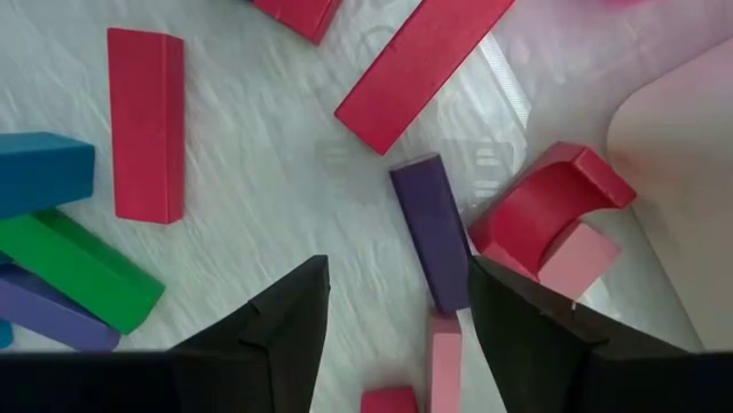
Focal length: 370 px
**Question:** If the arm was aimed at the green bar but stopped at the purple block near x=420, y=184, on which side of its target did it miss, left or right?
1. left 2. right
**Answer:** 2. right

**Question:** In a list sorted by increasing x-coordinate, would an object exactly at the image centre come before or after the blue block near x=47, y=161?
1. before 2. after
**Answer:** 2. after

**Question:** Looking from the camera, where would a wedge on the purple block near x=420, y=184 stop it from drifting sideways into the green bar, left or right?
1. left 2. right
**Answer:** 1. left

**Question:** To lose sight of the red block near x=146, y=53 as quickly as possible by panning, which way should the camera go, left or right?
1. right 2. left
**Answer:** 1. right

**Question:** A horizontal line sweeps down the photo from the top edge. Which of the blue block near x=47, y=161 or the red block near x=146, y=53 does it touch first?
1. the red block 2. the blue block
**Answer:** 1. the red block

